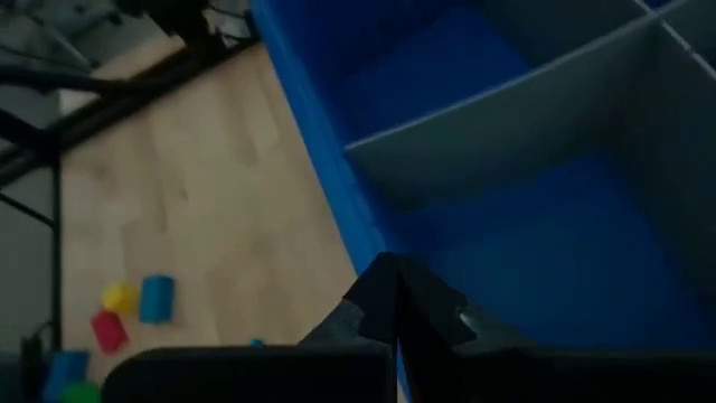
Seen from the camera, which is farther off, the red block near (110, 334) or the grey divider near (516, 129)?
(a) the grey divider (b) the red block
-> b
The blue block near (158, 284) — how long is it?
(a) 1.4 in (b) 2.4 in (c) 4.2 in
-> b
